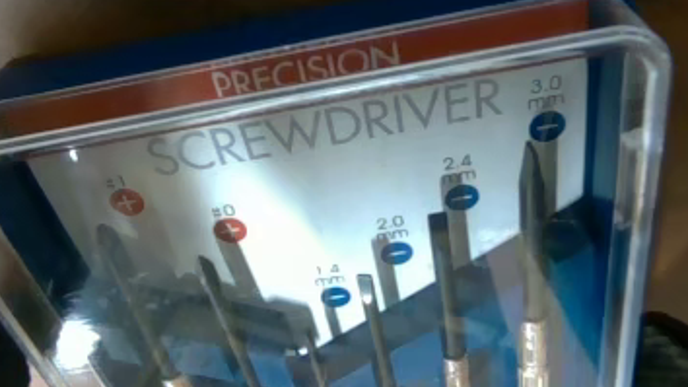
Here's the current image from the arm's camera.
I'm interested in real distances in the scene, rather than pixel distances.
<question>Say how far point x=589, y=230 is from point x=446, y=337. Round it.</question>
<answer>Around 2 cm.</answer>
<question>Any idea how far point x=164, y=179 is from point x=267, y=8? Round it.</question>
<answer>Around 2 cm.</answer>
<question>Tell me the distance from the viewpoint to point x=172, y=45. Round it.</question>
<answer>Around 6 cm.</answer>
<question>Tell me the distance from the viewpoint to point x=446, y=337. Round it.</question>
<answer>Around 8 cm.</answer>
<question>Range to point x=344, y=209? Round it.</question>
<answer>Around 7 cm.</answer>
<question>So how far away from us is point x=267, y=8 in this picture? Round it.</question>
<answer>Around 7 cm.</answer>
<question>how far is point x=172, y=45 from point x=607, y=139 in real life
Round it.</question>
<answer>Around 5 cm.</answer>
